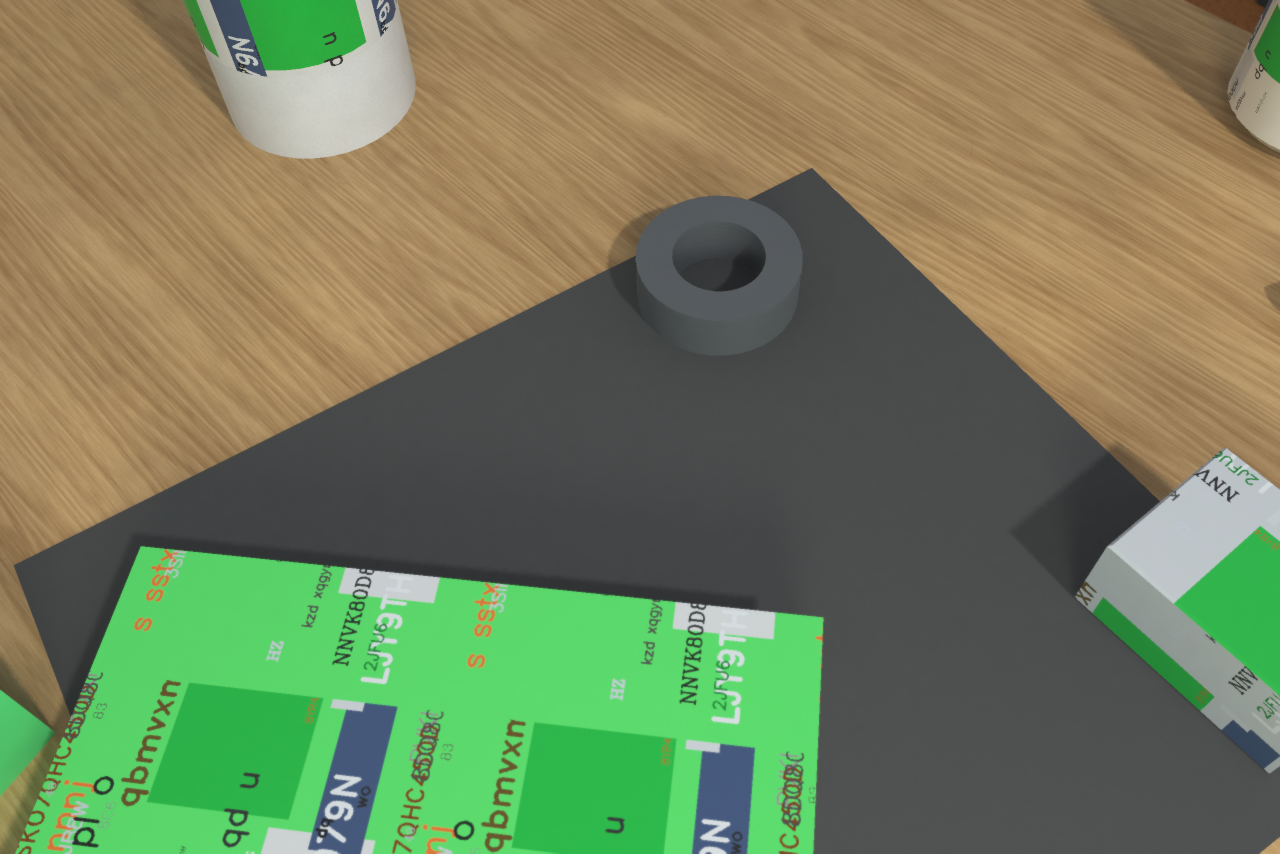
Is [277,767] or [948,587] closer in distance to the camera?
[277,767]

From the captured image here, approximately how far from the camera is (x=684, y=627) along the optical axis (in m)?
0.312

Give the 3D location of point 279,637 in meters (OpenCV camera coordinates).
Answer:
(-0.097, 0.056, 0.314)

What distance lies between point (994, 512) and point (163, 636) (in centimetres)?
24.5

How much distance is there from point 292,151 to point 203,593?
207 millimetres

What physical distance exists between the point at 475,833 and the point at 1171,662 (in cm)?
19.4

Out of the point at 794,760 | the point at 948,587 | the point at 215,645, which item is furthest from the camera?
the point at 948,587

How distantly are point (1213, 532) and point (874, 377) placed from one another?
0.381 feet

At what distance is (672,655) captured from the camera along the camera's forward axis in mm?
308

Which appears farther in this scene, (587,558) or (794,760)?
(587,558)

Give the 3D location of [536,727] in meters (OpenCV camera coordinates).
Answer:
(-0.026, 0.076, 0.298)

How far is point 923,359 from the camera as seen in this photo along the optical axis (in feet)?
1.303

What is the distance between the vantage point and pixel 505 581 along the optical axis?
1.164ft

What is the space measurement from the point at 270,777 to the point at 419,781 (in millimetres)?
38

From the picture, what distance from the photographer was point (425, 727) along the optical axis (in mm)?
299

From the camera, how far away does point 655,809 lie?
0.286 metres

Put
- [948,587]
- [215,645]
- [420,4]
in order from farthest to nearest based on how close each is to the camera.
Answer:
[420,4]
[948,587]
[215,645]

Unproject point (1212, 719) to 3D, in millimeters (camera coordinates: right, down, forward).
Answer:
(158, 81, 323)

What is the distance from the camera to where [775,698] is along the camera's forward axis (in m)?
0.301

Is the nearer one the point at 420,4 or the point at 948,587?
the point at 948,587

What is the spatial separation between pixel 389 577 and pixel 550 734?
2.54 inches

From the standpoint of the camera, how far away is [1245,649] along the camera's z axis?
0.301 m

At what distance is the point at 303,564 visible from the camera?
12.83 inches
